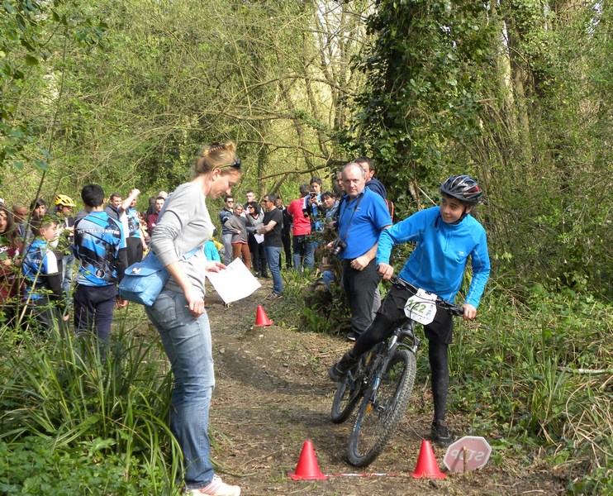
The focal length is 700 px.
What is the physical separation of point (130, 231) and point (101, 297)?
16.3 feet

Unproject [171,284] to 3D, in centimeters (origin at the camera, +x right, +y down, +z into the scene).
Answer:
(-75, 20, 389)

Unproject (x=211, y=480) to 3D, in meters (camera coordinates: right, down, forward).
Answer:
(-0.55, 1.35, 4.07)

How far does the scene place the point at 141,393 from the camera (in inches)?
172

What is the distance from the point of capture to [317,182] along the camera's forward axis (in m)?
13.7

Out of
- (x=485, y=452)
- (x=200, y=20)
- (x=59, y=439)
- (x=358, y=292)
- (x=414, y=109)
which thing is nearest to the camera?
(x=59, y=439)

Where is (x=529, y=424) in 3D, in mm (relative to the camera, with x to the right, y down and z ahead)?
(1732, 1367, 5410)

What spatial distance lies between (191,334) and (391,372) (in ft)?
5.63

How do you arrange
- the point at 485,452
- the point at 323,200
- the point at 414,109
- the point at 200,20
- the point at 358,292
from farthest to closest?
the point at 200,20 → the point at 323,200 → the point at 414,109 → the point at 358,292 → the point at 485,452

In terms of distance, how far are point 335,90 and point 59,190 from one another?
21.9ft

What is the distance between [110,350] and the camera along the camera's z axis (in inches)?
186

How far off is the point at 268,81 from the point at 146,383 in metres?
13.2

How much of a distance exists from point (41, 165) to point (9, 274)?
224cm

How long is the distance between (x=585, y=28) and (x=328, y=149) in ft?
29.6

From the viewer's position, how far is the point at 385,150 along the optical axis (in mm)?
9250

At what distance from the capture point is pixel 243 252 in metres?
15.6

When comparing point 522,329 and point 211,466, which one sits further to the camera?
point 522,329

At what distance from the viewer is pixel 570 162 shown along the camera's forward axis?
8961mm

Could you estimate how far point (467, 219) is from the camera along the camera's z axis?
5.09 metres

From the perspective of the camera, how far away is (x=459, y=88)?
32.4 feet

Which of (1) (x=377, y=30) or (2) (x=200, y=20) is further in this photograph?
(2) (x=200, y=20)

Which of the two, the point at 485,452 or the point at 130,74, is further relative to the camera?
the point at 130,74

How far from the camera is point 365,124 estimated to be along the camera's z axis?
9719 mm
